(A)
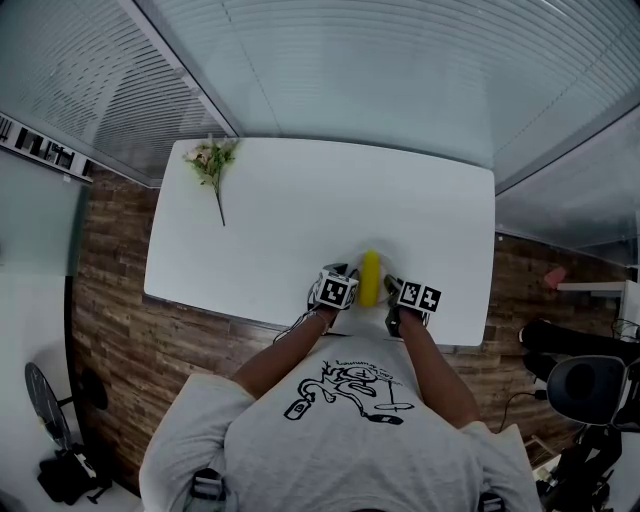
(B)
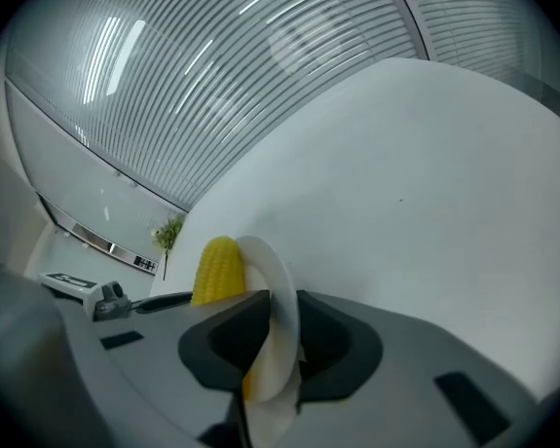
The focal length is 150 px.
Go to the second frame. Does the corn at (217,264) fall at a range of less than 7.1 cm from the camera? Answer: no
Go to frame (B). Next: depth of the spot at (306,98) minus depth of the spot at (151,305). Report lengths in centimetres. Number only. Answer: 20.4
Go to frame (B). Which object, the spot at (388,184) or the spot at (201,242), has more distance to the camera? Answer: spot at (201,242)
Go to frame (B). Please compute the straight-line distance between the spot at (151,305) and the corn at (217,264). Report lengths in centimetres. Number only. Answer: 12.8
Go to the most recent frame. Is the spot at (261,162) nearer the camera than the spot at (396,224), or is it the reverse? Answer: spot at (396,224)
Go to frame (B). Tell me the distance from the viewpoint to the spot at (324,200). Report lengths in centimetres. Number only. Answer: 14.3
